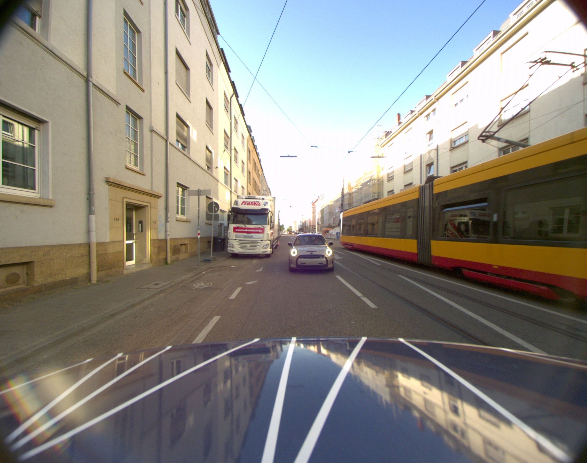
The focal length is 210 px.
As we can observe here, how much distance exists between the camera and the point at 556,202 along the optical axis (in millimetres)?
5664

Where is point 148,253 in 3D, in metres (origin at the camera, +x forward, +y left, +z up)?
(7.99, 5.56, -0.83)

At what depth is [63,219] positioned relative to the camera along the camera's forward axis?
4.95 meters

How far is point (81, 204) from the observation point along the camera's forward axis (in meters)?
5.41

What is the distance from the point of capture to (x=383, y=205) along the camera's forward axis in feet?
35.2

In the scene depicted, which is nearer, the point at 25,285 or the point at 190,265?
the point at 25,285

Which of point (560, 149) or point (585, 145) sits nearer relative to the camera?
point (585, 145)

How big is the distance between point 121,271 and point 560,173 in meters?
11.1

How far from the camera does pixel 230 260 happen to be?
11.9m

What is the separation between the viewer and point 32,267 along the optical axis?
4.31 m

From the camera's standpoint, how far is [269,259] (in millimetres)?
12398

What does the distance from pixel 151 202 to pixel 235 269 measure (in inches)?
167

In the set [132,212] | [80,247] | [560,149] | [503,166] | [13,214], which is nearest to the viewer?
[560,149]

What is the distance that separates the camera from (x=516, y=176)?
449 cm

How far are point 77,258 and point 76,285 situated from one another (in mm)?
674

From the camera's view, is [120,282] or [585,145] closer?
[585,145]

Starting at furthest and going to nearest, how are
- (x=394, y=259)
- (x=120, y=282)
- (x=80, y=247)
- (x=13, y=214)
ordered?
(x=394, y=259), (x=120, y=282), (x=80, y=247), (x=13, y=214)

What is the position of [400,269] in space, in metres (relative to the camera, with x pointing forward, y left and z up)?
(8.64, -4.46, -1.61)

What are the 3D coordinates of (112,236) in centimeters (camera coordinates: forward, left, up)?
(635, 550, -16)

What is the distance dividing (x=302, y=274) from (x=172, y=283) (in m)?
4.41

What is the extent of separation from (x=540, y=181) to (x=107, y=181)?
10.7 metres

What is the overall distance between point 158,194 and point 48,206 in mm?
4128

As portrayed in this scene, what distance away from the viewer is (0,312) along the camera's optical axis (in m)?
3.84
